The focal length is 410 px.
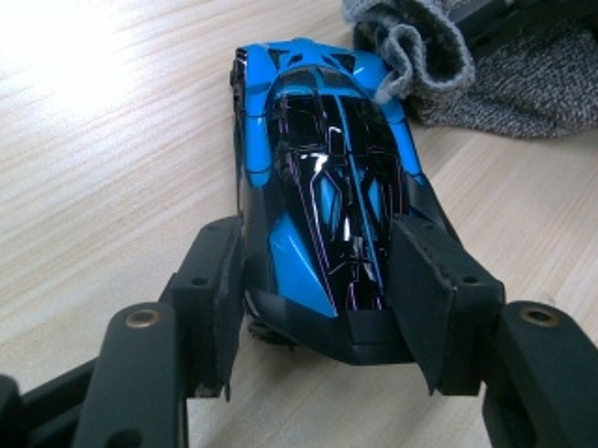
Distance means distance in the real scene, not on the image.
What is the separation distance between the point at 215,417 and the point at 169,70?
0.152 m

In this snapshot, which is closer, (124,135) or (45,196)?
(45,196)

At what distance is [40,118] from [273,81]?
0.319 feet

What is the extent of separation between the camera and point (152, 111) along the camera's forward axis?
0.561 feet

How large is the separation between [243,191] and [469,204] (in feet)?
0.335

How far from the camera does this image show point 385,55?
6.53 inches

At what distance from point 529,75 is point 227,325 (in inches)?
6.81

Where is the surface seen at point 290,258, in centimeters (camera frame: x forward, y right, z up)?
(9.5, -0.2, -0.8)

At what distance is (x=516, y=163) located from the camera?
189mm

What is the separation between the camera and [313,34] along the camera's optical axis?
0.221 metres

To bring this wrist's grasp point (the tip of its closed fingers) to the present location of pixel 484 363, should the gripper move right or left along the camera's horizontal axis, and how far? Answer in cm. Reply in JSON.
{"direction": "right", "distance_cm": 2.8}

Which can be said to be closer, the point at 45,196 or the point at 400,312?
the point at 400,312

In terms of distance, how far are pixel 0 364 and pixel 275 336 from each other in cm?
7.8

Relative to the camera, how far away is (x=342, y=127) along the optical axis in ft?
0.381

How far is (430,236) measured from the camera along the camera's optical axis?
8.6 cm

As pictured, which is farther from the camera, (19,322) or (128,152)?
(128,152)

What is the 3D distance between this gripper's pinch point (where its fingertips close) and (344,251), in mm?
18

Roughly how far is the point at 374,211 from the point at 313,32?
157 millimetres

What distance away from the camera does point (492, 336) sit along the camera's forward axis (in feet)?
0.226

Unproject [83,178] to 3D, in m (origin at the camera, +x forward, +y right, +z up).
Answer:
(0.147, -0.080, 0.017)

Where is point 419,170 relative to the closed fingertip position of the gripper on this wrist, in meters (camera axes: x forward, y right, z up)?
(0.016, 0.034, 0.024)

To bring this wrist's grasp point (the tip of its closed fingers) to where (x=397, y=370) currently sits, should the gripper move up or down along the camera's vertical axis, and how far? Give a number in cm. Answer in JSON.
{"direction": "down", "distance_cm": 3.8}

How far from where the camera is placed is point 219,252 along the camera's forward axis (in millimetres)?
80

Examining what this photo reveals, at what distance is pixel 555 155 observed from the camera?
0.642 feet

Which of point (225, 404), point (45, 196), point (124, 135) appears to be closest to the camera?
point (225, 404)

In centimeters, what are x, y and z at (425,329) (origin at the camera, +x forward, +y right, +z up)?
(7.8, 2.4, -2.0)

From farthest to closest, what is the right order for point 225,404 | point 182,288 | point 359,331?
point 225,404
point 359,331
point 182,288
